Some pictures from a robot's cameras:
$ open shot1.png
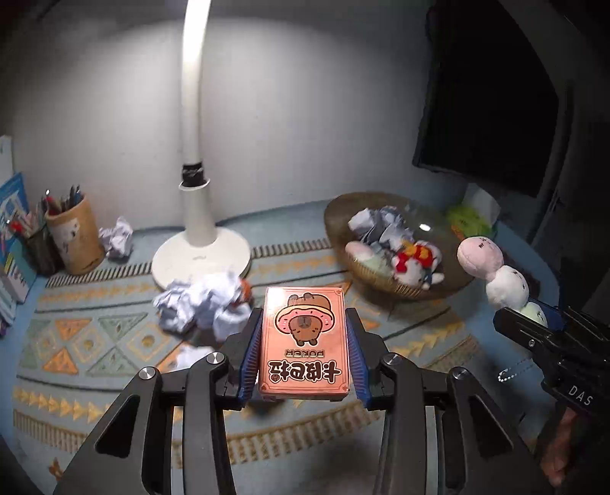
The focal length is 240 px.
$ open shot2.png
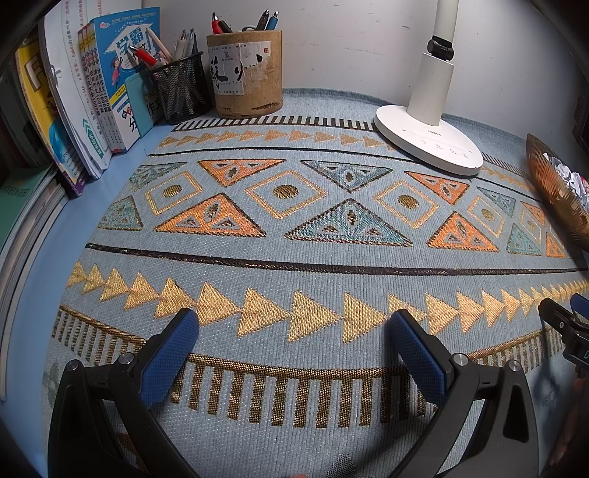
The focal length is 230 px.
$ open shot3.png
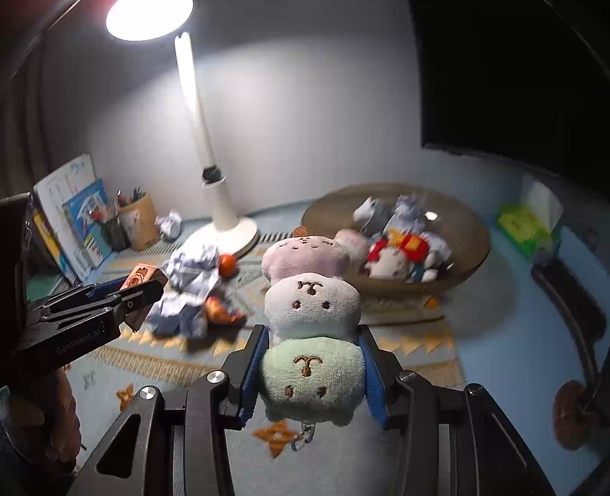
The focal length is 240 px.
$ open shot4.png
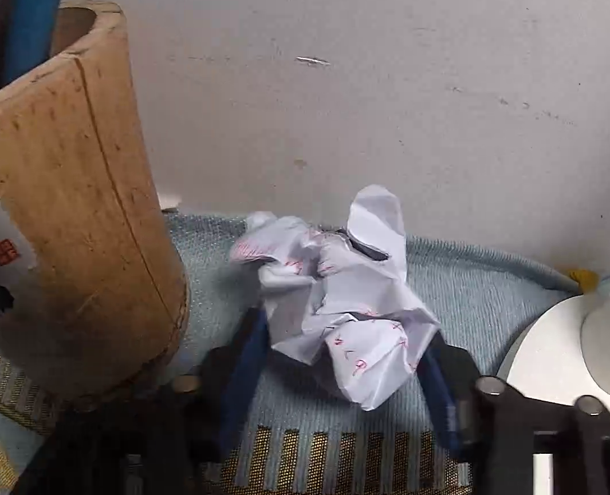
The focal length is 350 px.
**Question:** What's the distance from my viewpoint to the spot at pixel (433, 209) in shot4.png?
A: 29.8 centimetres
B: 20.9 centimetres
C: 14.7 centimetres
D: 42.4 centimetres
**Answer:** C: 14.7 centimetres

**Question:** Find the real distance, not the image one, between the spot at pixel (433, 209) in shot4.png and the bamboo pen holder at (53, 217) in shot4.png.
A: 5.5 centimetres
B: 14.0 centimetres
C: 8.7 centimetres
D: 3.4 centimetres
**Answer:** B: 14.0 centimetres

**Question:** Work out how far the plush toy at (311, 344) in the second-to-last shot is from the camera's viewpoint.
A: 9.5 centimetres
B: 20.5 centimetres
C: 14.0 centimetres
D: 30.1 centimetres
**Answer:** A: 9.5 centimetres

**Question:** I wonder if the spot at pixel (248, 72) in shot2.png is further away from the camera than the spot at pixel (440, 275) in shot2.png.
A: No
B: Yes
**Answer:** B: Yes

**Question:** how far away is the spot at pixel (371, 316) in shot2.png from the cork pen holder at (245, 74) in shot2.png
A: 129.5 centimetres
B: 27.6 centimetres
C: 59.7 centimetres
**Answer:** B: 27.6 centimetres

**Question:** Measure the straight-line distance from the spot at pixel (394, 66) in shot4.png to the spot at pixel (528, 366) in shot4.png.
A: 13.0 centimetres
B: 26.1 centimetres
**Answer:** A: 13.0 centimetres

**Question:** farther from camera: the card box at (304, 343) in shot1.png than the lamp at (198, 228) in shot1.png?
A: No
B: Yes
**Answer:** A: No

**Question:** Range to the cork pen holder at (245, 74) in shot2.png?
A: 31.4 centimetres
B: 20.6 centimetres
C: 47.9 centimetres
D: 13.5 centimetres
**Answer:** B: 20.6 centimetres

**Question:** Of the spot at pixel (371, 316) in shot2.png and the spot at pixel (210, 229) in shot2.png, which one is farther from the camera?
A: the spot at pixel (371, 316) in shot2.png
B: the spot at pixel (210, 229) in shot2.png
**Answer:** B: the spot at pixel (210, 229) in shot2.png

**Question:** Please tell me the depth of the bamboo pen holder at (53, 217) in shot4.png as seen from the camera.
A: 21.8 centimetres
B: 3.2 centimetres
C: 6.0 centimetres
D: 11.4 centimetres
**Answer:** C: 6.0 centimetres

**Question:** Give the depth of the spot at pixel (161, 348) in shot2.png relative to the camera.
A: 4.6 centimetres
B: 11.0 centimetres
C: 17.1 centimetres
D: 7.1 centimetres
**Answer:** D: 7.1 centimetres

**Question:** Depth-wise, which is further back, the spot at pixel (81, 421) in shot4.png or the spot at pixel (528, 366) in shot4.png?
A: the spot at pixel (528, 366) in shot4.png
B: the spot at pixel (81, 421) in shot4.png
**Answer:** A: the spot at pixel (528, 366) in shot4.png

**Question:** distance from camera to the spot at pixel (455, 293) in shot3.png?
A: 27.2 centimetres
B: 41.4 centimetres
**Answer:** A: 27.2 centimetres

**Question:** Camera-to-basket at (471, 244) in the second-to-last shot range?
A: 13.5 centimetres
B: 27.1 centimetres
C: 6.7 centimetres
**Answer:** B: 27.1 centimetres

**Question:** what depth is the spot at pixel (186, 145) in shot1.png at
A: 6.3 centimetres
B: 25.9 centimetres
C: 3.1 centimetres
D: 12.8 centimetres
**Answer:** B: 25.9 centimetres

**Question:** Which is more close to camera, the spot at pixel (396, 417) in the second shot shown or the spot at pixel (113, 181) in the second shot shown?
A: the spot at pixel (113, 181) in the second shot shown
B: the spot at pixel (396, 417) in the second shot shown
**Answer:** B: the spot at pixel (396, 417) in the second shot shown

